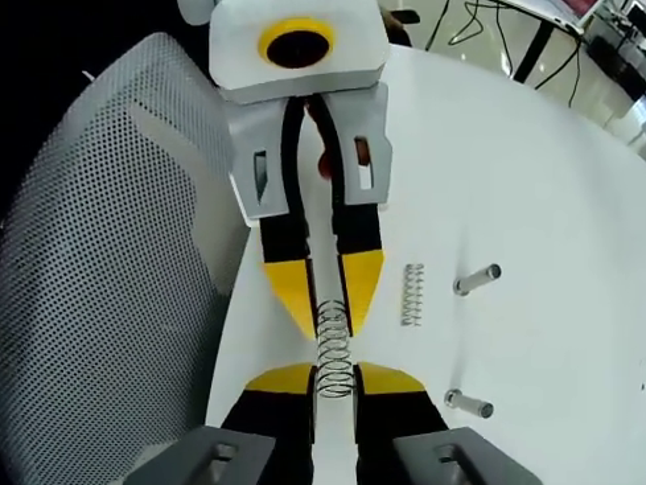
> Of the point at 342,423 and the point at 205,267, which lies nearer to the camera? Return JSON.
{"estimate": "point at 342,423"}
> Checking: how far is the point at 288,381 from my camera right now? Use inches. Return JSON.
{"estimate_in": 3.7}
> Find the real distance, not the image one, between the point at 147,53 and the point at 185,105. Use inches. Return JSON.
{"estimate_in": 2.2}
